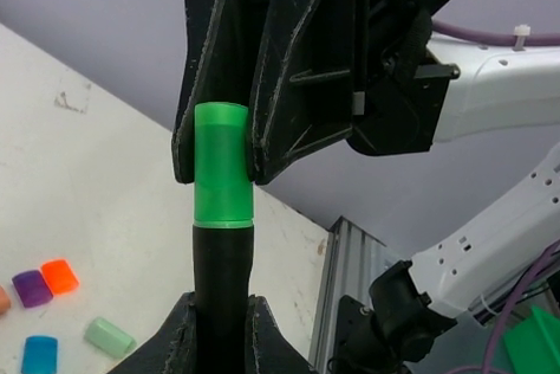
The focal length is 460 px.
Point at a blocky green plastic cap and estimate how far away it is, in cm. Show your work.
Position in the image: (222, 185)
Endpoints: (223, 103), (223, 227)
Size in the image = 227 − 103 = 124 px
Actual size ≈ 3.1 cm
Distance = focal length × actual size / size in the image = 460 × 3.1 / 124 = 11.5 cm
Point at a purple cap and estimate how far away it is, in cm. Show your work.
Position in the image: (33, 291)
Endpoints: (24, 272), (40, 304)
Size in the image = √((40 − 24)² + (304 − 272)²) = 36 px
Actual size ≈ 3.3 cm
Distance = focal length × actual size / size in the image = 460 × 3.3 / 36 = 42.2 cm
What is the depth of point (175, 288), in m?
0.516
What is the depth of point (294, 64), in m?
0.140
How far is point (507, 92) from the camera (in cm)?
29.5
